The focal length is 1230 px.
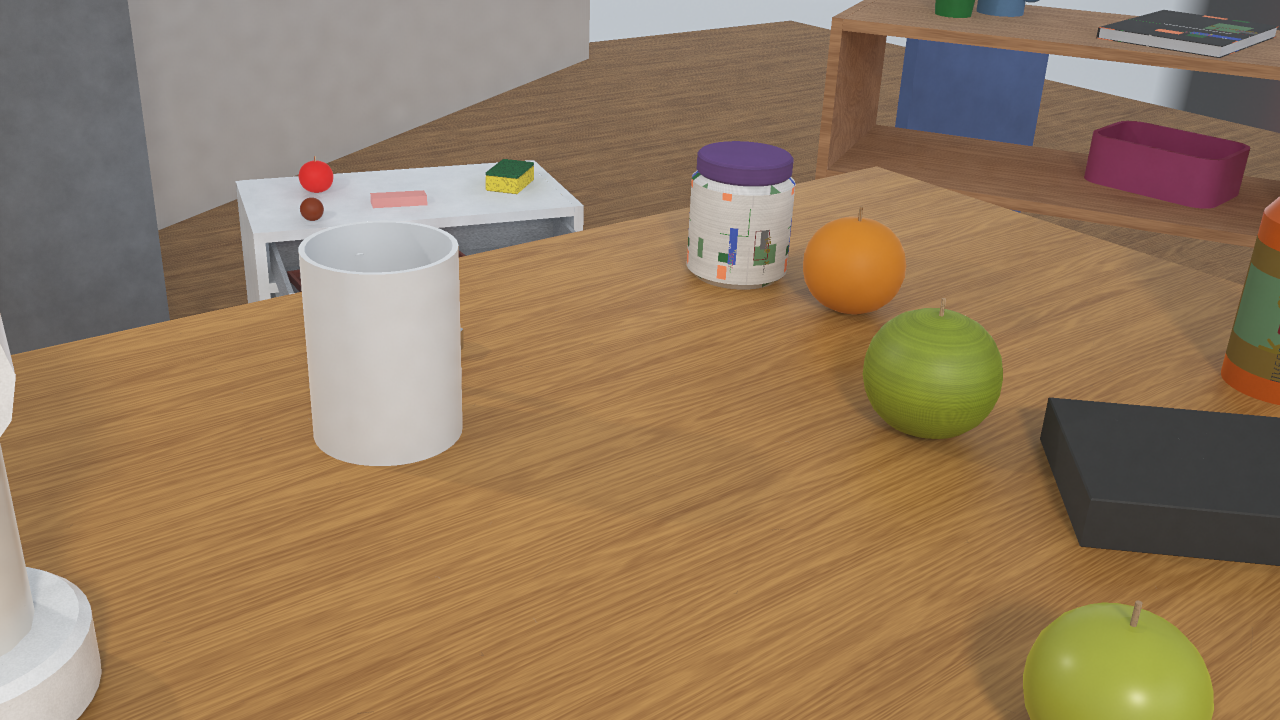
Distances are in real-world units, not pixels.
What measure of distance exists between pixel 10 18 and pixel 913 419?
6.612 feet

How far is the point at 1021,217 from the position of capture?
1.097 metres

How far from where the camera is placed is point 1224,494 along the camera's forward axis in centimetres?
61.2

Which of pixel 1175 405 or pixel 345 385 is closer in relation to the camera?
pixel 345 385

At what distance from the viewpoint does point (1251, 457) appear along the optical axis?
0.648 metres

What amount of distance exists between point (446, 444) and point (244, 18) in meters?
3.197

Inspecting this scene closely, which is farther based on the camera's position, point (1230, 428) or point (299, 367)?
point (299, 367)

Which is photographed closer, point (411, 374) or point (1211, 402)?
point (411, 374)

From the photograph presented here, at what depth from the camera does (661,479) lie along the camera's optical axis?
65.8 centimetres

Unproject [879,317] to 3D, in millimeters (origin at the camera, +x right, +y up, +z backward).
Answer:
(171, 30, -874)

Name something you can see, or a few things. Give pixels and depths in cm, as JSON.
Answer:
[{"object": "jar", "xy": [740, 214], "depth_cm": 88.1}]

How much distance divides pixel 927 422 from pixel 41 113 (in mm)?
2038

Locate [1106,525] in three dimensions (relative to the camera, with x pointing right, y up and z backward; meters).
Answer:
(0.231, -0.082, -0.608)

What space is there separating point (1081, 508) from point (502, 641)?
29.9 cm

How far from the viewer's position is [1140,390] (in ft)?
2.569

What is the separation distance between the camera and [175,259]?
3187 mm

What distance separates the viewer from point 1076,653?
0.451 metres

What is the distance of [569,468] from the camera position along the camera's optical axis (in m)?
0.665
